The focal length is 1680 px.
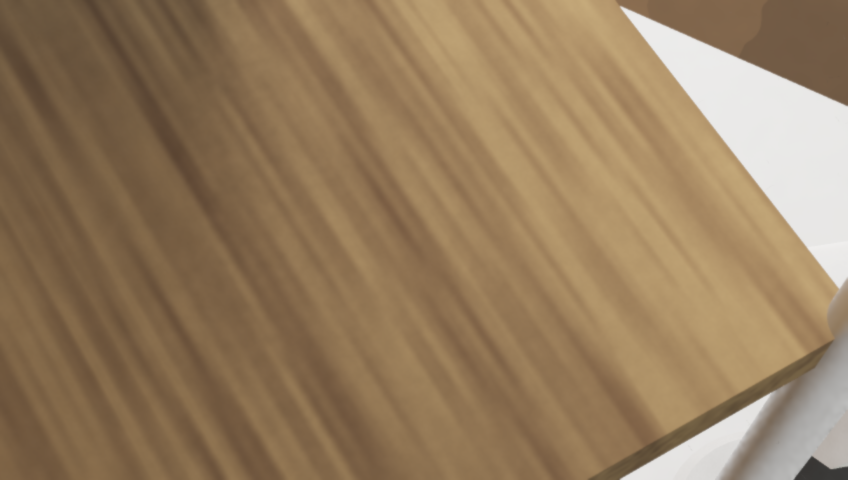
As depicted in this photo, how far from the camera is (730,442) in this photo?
623 mm

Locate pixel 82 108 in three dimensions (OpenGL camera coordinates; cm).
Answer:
(-7.4, 2.9, -36.6)

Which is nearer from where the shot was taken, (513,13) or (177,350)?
(177,350)

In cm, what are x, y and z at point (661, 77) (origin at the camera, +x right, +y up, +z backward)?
(5.4, 3.7, -38.2)

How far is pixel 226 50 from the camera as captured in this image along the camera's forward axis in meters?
0.38

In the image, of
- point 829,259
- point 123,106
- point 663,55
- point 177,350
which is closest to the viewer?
point 177,350

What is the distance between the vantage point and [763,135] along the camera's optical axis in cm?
73.1

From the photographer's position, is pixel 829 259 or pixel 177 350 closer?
pixel 177 350

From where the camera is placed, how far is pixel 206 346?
13.46 inches

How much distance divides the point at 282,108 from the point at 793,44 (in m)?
0.96

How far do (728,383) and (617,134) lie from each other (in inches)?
2.47

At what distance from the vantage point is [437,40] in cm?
38.2

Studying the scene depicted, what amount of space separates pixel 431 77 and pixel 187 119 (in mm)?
55

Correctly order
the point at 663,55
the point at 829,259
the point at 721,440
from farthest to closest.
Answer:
the point at 663,55 > the point at 721,440 > the point at 829,259

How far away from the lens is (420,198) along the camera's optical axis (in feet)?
1.19

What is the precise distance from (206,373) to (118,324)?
0.02 m

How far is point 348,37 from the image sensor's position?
1.249ft

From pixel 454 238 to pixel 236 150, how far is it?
5.1cm

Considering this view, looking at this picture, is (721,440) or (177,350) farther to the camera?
(721,440)

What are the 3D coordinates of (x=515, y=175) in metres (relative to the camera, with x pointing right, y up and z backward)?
(0.020, 0.014, -0.367)

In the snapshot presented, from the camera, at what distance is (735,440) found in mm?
624

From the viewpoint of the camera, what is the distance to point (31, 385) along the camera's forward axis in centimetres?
33.5

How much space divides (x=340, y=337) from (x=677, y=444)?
0.07 m
